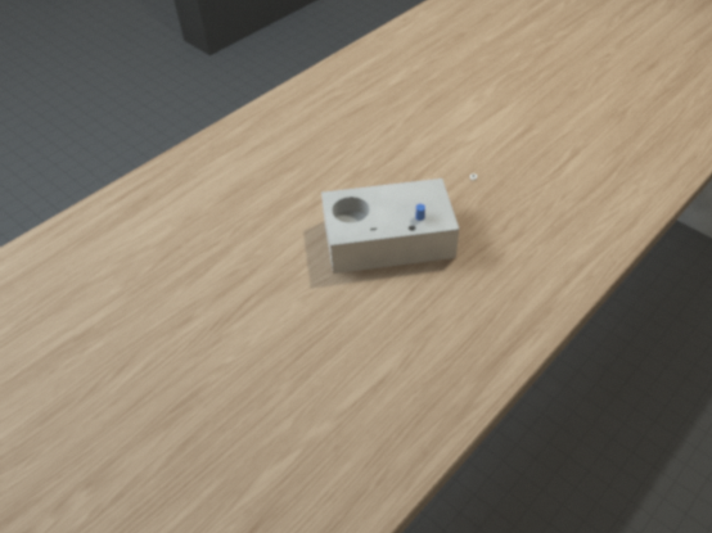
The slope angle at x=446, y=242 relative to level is 90 deg.
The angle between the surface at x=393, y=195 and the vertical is 90 deg.
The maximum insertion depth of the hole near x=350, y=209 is 3cm.
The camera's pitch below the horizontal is 48 deg.
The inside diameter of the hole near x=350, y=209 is 5cm.
